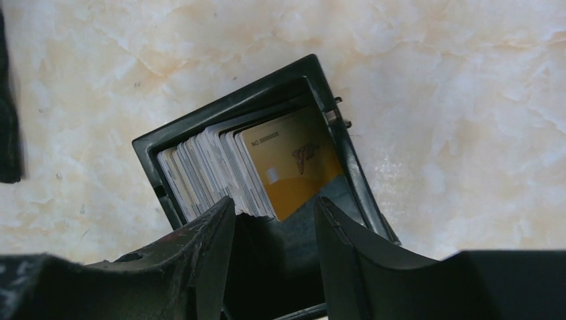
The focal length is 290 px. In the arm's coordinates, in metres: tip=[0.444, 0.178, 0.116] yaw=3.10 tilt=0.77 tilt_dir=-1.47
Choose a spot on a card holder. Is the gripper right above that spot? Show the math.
Card holder: pixel (273, 283)
Where the gripper would land: (280, 193)
Error right in the picture ≈ -0.016 m
Error up in the picture ≈ -0.099 m
Picture right, in the arm's axes = (cos(yaw), sin(yaw)) = (cos(3.10), sin(3.10)) = (-0.999, 0.042)
Picture up, in the arm's axes = (-sin(yaw), cos(yaw)) = (-0.042, -0.999)
Move = error right × picture right + error up × picture up = -0.016 × (-0.999, 0.042) + (-0.099) × (-0.042, -0.999) = (0.020, 0.098) m
Goal = tip + move = (0.444, 0.178) + (0.020, 0.098) = (0.464, 0.276) m
Length of the move = √(0.020² + 0.098²) = 0.100 m
Lined up (within 0.02 m)? 0.100 ≥ 0.02, so no
